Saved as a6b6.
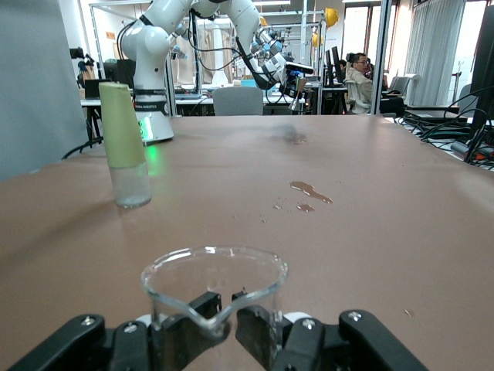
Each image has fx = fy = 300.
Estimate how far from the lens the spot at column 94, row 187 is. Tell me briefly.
Approximately 717 mm.
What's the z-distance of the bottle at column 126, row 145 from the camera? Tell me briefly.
Close to 556 mm.
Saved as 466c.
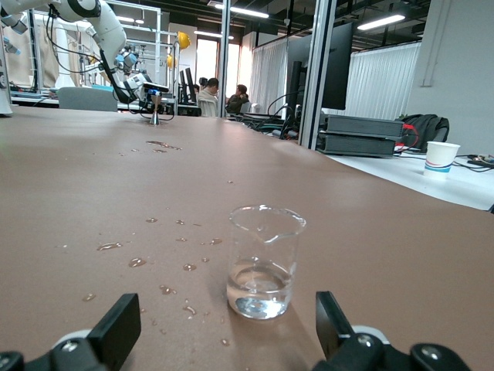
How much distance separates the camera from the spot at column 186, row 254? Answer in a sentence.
That's 262 mm.
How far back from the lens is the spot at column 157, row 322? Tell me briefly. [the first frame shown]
107 mm or so.
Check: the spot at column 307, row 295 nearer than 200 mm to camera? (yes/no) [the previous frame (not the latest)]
no
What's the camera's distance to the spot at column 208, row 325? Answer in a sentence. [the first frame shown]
It's roughly 101 mm from the lens.
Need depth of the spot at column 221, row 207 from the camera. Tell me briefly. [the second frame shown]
379 mm from the camera.
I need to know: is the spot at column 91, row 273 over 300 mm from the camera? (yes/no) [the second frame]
no
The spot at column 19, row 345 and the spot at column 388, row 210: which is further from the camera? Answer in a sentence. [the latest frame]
That's the spot at column 388, row 210.
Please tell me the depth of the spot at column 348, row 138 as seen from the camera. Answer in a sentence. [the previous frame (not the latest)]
That's 1122 mm.
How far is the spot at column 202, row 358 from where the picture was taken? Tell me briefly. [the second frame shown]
Looks like 160 mm.
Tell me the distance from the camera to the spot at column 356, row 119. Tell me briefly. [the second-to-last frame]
1530 mm or so.
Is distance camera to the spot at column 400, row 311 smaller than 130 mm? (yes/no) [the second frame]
no
